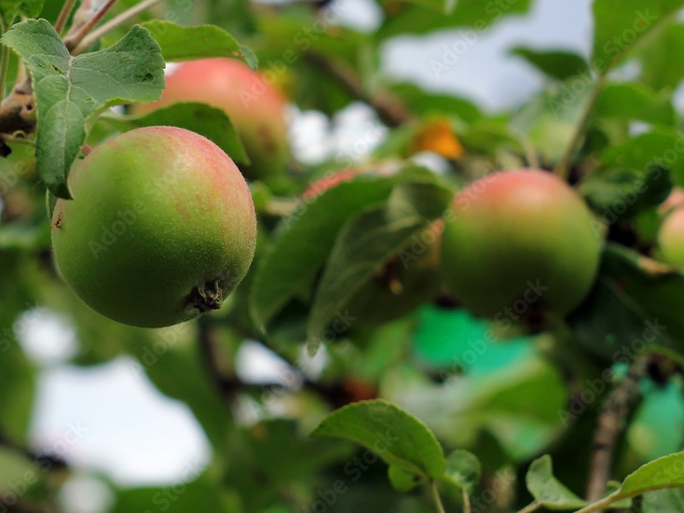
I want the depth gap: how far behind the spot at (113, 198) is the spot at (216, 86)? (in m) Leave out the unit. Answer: 0.174
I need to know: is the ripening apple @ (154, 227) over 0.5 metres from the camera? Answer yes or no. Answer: no
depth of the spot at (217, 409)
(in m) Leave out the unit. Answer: 0.603
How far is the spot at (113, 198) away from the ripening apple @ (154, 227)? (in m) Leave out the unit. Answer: 0.013
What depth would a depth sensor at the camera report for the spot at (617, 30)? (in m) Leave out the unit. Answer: 0.463
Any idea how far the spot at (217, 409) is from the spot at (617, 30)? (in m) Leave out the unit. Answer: 0.252
